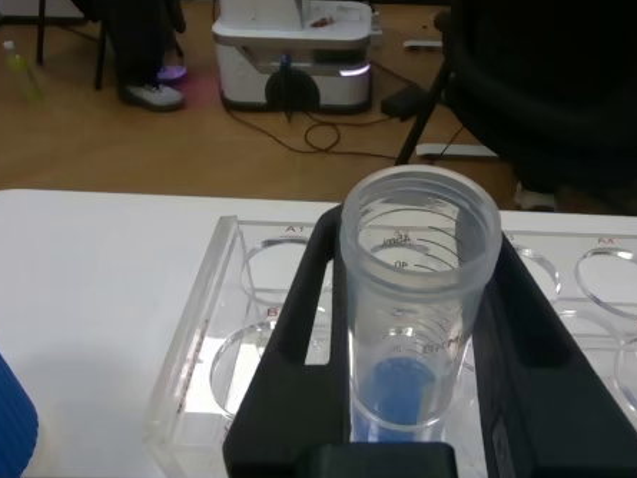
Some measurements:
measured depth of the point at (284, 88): 170.2 centimetres.
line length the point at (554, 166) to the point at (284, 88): 113.5 centimetres.
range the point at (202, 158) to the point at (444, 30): 93.3 centimetres.
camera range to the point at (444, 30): 93.1 centimetres.
